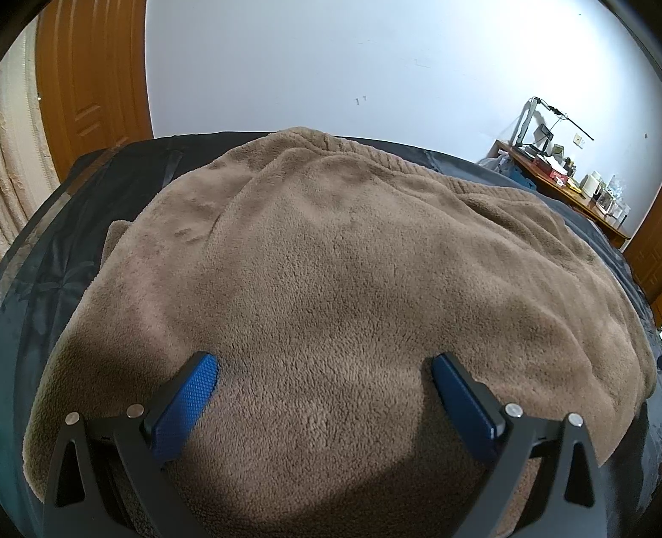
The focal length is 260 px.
farther one between the point at (131, 125) and the brown fleece garment at pixel (338, 287): point at (131, 125)
farther one between the point at (450, 256) and the point at (239, 173): point at (239, 173)
farther one between the white wall at pixel (329, 53) and the point at (345, 388): white wall at pixel (329, 53)
